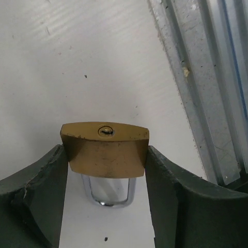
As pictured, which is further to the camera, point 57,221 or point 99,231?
point 99,231

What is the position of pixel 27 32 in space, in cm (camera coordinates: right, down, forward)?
(-7.1, -6.7, 14.4)

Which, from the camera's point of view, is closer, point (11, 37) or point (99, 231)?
point (11, 37)

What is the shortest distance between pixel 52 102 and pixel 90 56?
0.05m

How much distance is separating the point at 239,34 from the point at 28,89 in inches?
7.57

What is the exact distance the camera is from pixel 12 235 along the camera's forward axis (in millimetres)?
61

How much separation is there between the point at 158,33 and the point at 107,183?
0.15m

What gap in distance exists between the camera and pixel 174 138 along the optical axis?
0.21m

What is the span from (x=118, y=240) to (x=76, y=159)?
0.15 meters

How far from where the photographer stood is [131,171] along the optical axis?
13.1 cm

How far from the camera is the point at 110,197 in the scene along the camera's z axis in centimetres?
21.1

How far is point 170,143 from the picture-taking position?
0.21m

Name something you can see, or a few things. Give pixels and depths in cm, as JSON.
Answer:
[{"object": "shiny chrome shackle", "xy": [106, 195], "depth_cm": 20.8}, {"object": "brass padlock", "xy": [105, 155], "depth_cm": 12.3}, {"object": "matte white table", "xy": [4, 77], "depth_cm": 14.9}, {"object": "keyhole", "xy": [106, 132], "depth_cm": 12.6}, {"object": "ribbed aluminium rail", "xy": [221, 103], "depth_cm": 21.2}]

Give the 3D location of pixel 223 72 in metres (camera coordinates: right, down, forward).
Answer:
(0.095, -0.049, 0.201)

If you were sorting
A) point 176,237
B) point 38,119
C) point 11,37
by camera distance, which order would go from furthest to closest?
point 38,119, point 11,37, point 176,237

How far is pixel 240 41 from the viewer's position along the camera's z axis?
0.19 metres

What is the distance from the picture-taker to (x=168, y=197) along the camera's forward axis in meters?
0.09

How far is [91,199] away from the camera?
0.20 metres
